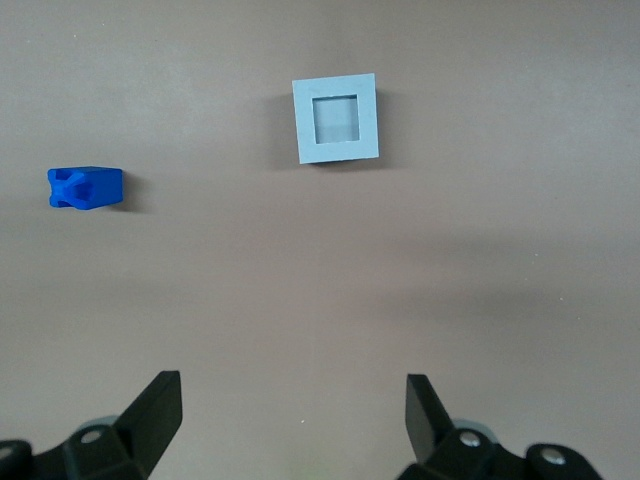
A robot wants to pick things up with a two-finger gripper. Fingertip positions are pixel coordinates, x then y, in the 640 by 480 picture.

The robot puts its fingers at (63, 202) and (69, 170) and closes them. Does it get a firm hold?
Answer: No

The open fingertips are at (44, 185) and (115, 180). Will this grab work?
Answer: Yes

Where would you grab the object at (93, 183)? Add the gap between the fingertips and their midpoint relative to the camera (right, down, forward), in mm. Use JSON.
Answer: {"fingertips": [[78, 152], [80, 222]], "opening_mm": 87, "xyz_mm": [-304, -65, 473]}

